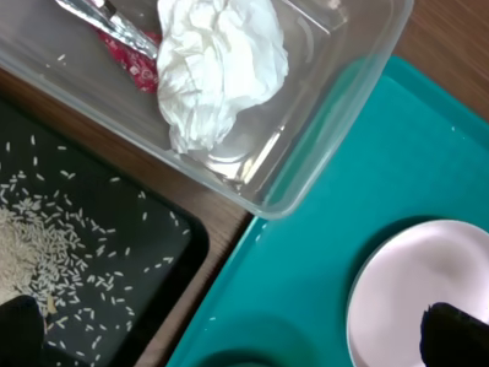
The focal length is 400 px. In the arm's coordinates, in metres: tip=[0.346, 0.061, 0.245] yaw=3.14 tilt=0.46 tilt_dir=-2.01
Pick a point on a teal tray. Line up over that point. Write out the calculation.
Teal tray: pixel (424, 166)
Where the gripper would land: (173, 203)
Gap right in the image: about 0.241 m
Gap up in the image: about 0.034 m
Image right, in the arm's axes = (cos(yaw), sin(yaw)) = (cos(3.14), sin(3.14)) = (-1.000, 0.002)
Image up, in the arm's axes = (-sin(yaw), cos(yaw)) = (-0.002, -1.000)
Move = gap right * image right + gap up * image up = 0.241 * (-1.000, 0.002) + 0.034 * (-0.002, -1.000) = (-0.241, -0.034) m
Goal = tip + move = (0.346, 0.061) + (-0.241, -0.034) = (0.105, 0.027) m
Distance to move = sqrt((-0.241)^2 + (-0.034)^2) = 0.243 m
Lined up to begin with (within 0.02 m)? 0.243 >= 0.02, so no
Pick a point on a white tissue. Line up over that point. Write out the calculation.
White tissue: pixel (223, 54)
Where the gripper would land: (173, 203)
Gap right in the image: about 0.034 m
Gap up in the image: about 0.116 m
Image right, in the arm's axes = (cos(yaw), sin(yaw)) = (cos(3.14), sin(3.14)) = (-1.000, 0.002)
Image up, in the arm's axes = (-sin(yaw), cos(yaw)) = (-0.002, -1.000)
Move = gap right * image right + gap up * image up = 0.034 * (-1.000, 0.002) + 0.116 * (-0.002, -1.000) = (-0.034, -0.116) m
Goal = tip + move = (0.346, 0.061) + (-0.034, -0.116) = (0.312, -0.055) m
Distance to move = sqrt((-0.034)^2 + (-0.116)^2) = 0.121 m
Lined up to begin with (within 0.02 m)? 0.121 >= 0.02, so no
